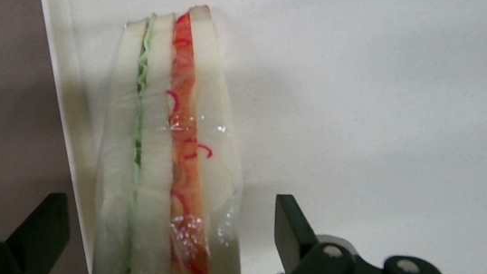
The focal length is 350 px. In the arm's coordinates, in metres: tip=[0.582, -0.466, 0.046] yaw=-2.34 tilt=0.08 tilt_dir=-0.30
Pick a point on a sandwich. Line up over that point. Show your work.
Sandwich: at (167, 164)
Going straight down, the gripper lands at: (174, 199)
Gap right in the image ≈ 0.001 m
Gap up in the image ≈ 0.026 m
Image right, in the arm's axes = (cos(yaw), sin(yaw)) = (cos(-2.34), sin(-2.34)) = (-0.696, -0.718)
Image up, in the arm's axes = (-sin(yaw), cos(yaw)) = (0.718, -0.696)
Move = gap right · image right + gap up · image up = 0.001 · (-0.696, -0.718) + 0.026 · (0.718, -0.696) = (0.018, -0.019) m
Target = tip + move = (0.582, -0.466) + (0.018, -0.019) = (0.600, -0.485) m
Length of the move = √(0.018² + (-0.019)²) = 0.026 m
Lined up before the move (within 0.02 m)? 0.026 ≥ 0.02, so no
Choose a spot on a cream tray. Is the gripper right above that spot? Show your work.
Cream tray: at (343, 0)
Going straight down, the gripper lands at: (174, 199)
Gap right in the image ≈ 0.090 m
Gap up in the image ≈ 0.095 m
Image right, in the arm's axes = (cos(yaw), sin(yaw)) = (cos(-2.34), sin(-2.34)) = (-0.696, -0.718)
Image up, in the arm's axes = (-sin(yaw), cos(yaw)) = (0.718, -0.696)
Move = gap right · image right + gap up · image up = 0.090 · (-0.696, -0.718) + 0.095 · (0.718, -0.696) = (0.006, -0.131) m
Target = tip + move = (0.582, -0.466) + (0.006, -0.131) = (0.588, -0.597) m
Length of the move = √(0.006² + (-0.131)²) = 0.131 m
Lined up (within 0.02 m)? 0.131 ≥ 0.02, so no
